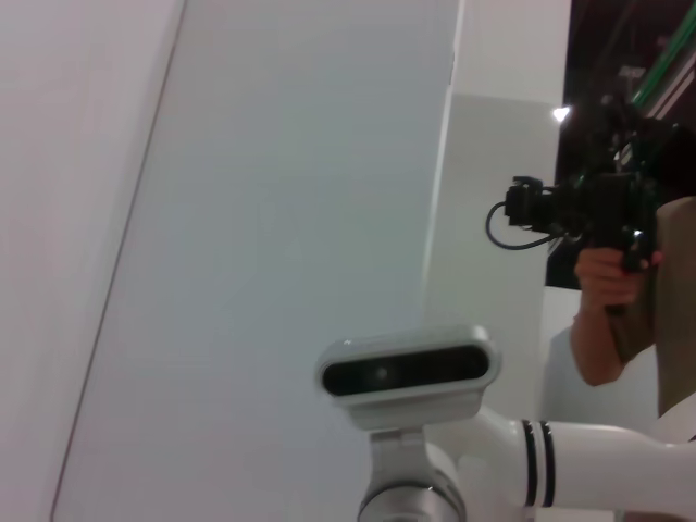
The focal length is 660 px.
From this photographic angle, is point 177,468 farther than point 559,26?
No

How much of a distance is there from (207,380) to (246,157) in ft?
0.933

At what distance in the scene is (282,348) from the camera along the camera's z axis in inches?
31.25

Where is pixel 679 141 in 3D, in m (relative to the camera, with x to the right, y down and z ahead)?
(0.567, -0.205, 1.122)

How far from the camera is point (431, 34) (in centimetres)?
88.1

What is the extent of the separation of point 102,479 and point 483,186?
1426 millimetres

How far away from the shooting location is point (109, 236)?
79.8cm

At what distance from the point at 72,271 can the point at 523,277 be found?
1.300 metres

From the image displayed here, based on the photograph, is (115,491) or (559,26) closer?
(115,491)

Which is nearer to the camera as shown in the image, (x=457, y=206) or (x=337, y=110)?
(x=337, y=110)

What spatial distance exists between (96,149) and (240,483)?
1.346ft

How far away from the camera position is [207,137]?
85.7 cm

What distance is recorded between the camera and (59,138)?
666 mm

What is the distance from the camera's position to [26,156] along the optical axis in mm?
619

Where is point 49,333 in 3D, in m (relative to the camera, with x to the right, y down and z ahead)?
(-0.307, 0.073, 0.705)

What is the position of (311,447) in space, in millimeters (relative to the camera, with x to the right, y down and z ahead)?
(-34, 213, 768)

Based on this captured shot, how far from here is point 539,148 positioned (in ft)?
6.400

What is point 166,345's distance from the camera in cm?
80.1

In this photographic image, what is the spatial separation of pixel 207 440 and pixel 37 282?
262 millimetres

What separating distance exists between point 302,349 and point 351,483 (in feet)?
0.532

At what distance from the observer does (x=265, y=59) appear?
0.879m
